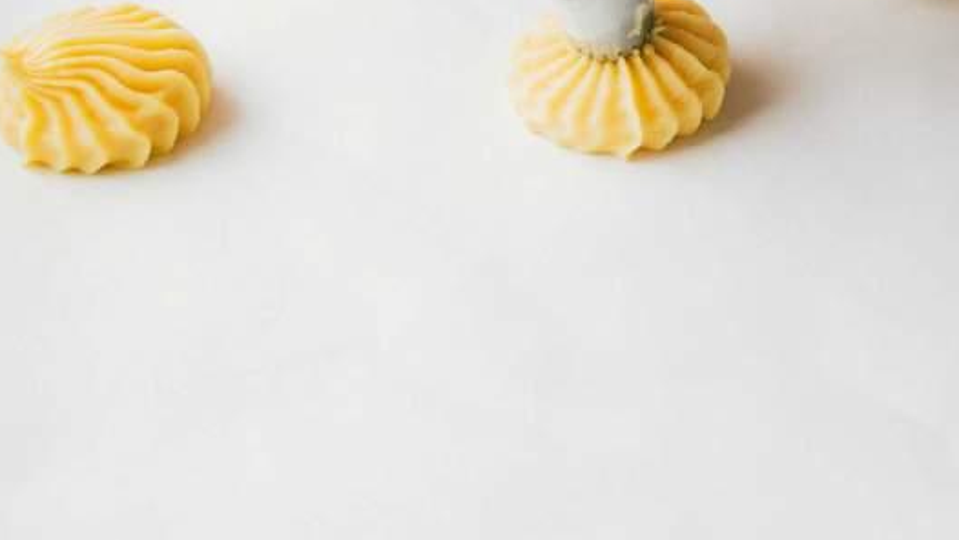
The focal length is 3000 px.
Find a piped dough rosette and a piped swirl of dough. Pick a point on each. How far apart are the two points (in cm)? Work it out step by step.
Piped dough rosette: pixel (624, 83), depth: about 55.8 cm
Piped swirl of dough: pixel (101, 88), depth: about 55.4 cm
Gap in the image plane: about 9.7 cm
Depth gap = 55.8 - 55.4 = 0.4 cm
Distance = sqrt(gap in the image plane^2 + depth gap^2) = sqrt(9.7^2 + 0.4^2) = 9.7 cm
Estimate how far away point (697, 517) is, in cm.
50.7
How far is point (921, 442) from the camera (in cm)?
51.7
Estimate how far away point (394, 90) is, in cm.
57.8
